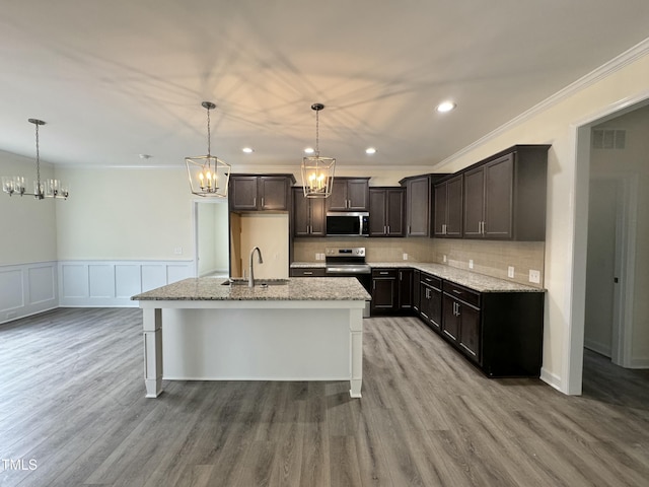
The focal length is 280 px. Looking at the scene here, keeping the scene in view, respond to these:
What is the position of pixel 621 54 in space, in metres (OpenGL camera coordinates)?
(2.17, 1.39, -2.04)

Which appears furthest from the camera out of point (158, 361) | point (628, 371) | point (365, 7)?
point (628, 371)

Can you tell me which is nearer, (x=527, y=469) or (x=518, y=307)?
(x=527, y=469)

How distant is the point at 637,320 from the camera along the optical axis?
10.3ft

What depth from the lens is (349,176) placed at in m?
5.36

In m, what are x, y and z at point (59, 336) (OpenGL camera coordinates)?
(-3.82, -1.34, -4.03)

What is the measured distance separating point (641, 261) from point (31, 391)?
21.1ft

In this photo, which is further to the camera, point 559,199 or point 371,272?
point 371,272

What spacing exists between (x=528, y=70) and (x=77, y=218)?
7.34m

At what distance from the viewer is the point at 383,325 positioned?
15.0ft

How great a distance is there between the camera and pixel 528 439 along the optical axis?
2041 millimetres

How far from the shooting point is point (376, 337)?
402 centimetres

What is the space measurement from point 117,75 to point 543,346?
4.72 meters

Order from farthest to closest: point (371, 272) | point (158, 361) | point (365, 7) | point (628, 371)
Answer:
1. point (371, 272)
2. point (628, 371)
3. point (158, 361)
4. point (365, 7)

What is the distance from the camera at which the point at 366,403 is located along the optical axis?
2.47 metres

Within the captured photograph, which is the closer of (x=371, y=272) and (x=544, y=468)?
(x=544, y=468)

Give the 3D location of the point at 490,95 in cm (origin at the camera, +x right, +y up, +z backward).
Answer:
(158, 141, -267)

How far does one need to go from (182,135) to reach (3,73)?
1.64 metres

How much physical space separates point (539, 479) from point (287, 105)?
11.5ft

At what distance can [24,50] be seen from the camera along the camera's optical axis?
79.0 inches

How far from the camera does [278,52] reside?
202 centimetres

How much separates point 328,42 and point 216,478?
2.91 metres

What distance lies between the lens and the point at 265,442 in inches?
79.2
